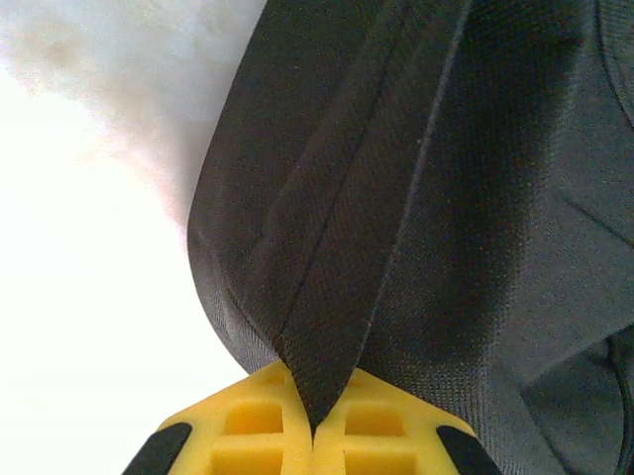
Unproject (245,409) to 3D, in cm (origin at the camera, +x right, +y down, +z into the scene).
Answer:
(-1.2, 3.1, 7.2)

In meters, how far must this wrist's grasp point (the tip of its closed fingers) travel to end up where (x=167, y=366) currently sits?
0.131

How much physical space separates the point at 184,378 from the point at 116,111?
0.441ft

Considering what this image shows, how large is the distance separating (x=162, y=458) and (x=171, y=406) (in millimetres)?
170

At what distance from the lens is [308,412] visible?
68mm

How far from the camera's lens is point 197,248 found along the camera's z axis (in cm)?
16.3

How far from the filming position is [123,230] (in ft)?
0.552

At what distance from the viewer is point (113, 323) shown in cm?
17.9

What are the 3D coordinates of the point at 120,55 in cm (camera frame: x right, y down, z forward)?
(-7.3, -7.1, 14.9)

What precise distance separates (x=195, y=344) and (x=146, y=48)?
0.454 ft

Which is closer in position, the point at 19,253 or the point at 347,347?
the point at 347,347

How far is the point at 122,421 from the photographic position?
0.196 meters

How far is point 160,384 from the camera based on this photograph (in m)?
0.199

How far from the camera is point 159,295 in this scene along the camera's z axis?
184 mm

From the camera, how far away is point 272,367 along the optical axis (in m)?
0.087

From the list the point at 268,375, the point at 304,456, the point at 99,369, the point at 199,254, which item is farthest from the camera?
the point at 99,369

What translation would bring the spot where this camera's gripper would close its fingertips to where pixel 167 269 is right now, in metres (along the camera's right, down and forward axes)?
(-0.068, -0.021, 0.089)

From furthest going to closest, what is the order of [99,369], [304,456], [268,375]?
[99,369], [268,375], [304,456]

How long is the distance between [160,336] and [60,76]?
120mm

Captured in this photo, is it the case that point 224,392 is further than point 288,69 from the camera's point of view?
No

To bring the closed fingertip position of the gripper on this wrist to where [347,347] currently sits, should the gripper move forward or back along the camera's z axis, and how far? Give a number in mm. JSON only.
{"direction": "back", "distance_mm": 18}

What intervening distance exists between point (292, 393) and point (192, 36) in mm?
147

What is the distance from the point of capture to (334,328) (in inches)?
3.09

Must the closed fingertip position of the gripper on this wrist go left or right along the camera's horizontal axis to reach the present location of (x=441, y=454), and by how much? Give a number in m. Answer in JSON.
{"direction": "right", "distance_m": 0.018}

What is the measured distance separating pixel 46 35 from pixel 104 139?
0.039 m

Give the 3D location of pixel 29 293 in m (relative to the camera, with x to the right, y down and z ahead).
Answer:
(-0.116, 0.022, 0.159)

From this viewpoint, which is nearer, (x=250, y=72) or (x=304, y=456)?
(x=304, y=456)
